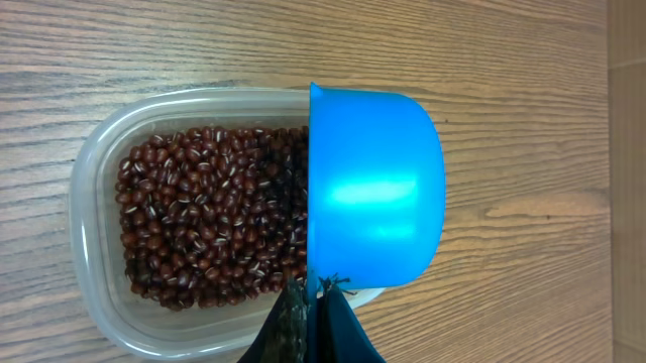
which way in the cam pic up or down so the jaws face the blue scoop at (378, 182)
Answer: Up.
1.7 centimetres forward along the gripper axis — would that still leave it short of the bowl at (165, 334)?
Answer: Yep.
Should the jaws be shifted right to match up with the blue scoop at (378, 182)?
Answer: Yep.
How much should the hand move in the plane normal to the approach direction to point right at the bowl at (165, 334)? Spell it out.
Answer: Left seven centimetres; down five centimetres.
